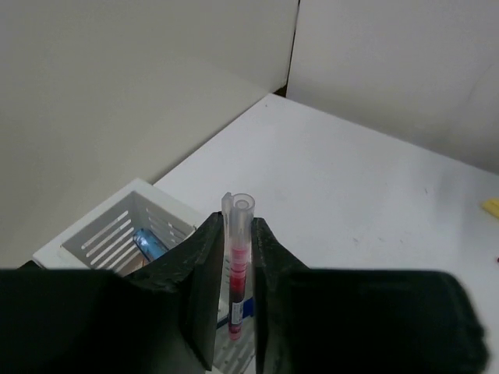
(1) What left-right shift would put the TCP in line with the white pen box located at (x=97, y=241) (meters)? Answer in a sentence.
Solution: Measured sideways from the fingers, the position of the white pen box located at (x=97, y=241) is 0.128 m left.
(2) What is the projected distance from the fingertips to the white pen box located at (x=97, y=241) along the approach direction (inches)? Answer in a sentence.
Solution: In the pointing direction, the distance still to close between the jaws and the white pen box located at (x=97, y=241) is 2.0 in.
